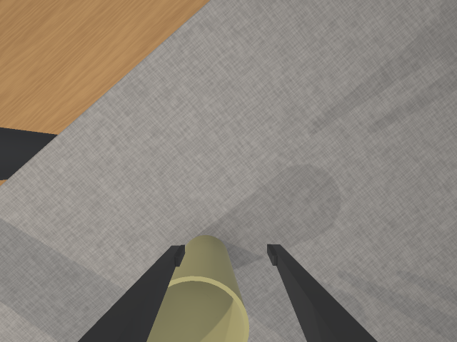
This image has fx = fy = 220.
How far across, left or right, is the cup located at (x=201, y=300) from the jaws (centimeters)?
Answer: Left: 2.3 centimetres.
How far across, left or right, is pixel (x=303, y=26) from the jaws (centimeters)?
Answer: Right: 8.0 centimetres.
How far across, left or right, is pixel (x=21, y=244) from the jaws (centimeters)?
Answer: Left: 21.6 centimetres.
